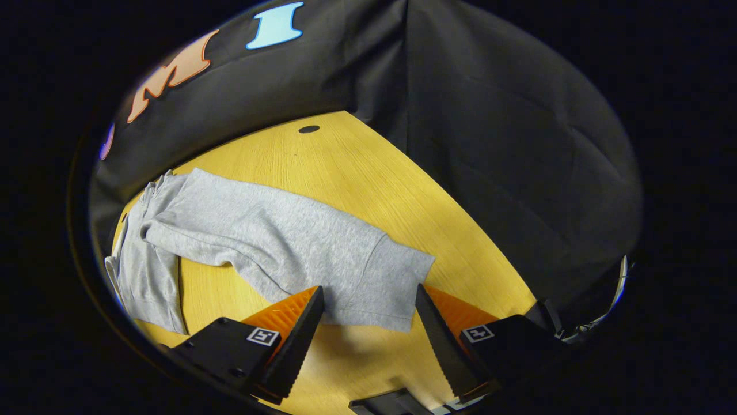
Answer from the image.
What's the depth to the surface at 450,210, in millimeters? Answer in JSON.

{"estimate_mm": 217}

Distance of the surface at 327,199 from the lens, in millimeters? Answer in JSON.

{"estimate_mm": 225}

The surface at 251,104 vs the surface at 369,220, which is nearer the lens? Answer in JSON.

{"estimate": "surface at 369,220"}

